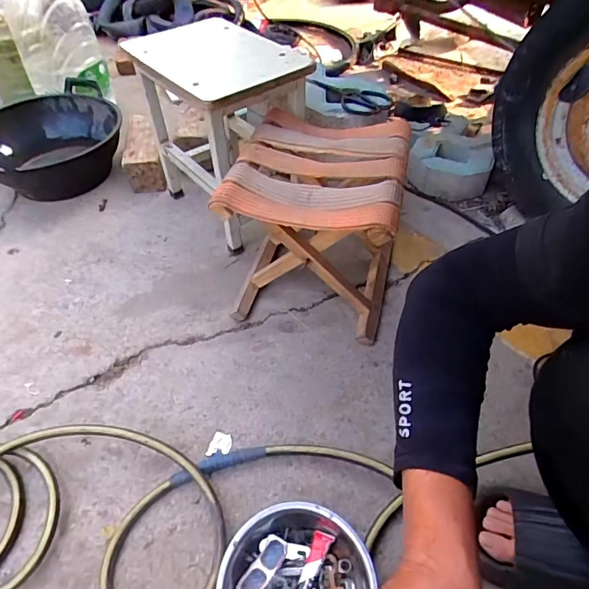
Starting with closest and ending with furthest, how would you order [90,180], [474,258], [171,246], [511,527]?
[474,258], [511,527], [171,246], [90,180]

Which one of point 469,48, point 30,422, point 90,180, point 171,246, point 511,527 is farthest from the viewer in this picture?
point 469,48

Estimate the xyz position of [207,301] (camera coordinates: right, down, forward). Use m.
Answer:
(-0.174, 0.014, 0.879)

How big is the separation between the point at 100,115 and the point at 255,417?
911 mm

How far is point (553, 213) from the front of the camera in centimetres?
32.9

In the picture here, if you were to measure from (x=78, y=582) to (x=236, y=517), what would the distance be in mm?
217

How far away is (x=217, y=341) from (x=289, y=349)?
0.136 metres

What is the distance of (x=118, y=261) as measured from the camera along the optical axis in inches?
37.62

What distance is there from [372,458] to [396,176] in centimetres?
42.7

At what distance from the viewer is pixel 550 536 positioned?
542 millimetres

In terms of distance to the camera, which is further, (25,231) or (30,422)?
(25,231)

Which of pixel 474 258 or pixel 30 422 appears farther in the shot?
pixel 30 422

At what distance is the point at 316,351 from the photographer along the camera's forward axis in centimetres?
79.9

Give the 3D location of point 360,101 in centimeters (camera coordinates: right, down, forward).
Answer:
(14.4, -41.8, 95.2)

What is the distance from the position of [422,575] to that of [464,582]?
0.070ft

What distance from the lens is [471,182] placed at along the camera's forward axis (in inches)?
41.89

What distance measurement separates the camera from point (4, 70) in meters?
1.211

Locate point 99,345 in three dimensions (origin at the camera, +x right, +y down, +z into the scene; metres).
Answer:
(-0.363, 0.094, 0.817)

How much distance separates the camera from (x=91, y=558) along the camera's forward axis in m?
0.600

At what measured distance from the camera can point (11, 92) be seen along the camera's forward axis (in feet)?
4.180

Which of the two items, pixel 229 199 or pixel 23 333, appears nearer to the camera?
pixel 229 199

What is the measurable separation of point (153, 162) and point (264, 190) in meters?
0.496

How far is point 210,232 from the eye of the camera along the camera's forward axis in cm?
100.6
